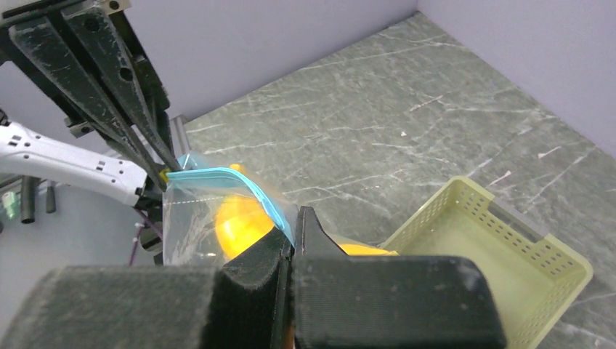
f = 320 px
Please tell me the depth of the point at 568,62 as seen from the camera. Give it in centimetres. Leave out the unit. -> 55.8
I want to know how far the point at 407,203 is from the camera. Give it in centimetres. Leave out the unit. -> 58.0
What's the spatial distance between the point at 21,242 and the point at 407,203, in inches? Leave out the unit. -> 32.9
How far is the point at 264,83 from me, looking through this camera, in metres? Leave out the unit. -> 0.844
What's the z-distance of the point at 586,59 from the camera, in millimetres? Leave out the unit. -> 528
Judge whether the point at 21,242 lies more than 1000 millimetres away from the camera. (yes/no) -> no
